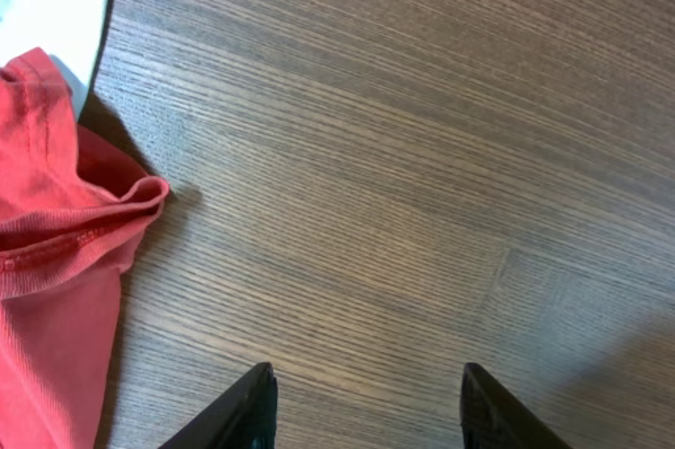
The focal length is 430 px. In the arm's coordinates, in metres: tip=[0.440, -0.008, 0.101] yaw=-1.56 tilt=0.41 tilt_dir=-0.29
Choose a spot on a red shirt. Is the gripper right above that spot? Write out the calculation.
Red shirt: pixel (58, 200)
Spot straight below the gripper: (340, 288)
Gap right in the picture ~ -0.121 m
Gap up in the picture ~ 0.041 m
Picture right, in the arm's axes = (cos(yaw), sin(yaw)) = (cos(-1.56), sin(-1.56)) = (0.011, -1.000)
Picture up, in the arm's axes = (-sin(yaw), cos(yaw)) = (1.000, 0.011)
Move = gap right * picture right + gap up * picture up = -0.121 * (0.011, -1.000) + 0.041 * (1.000, 0.011) = (0.040, 0.121) m
Goal = tip + move = (0.440, -0.008) + (0.040, 0.121) = (0.480, 0.113) m
Length of the move = sqrt(0.040**2 + 0.121**2) = 0.127 m
Lined up (within 0.02 m)? 0.127 >= 0.02, so no
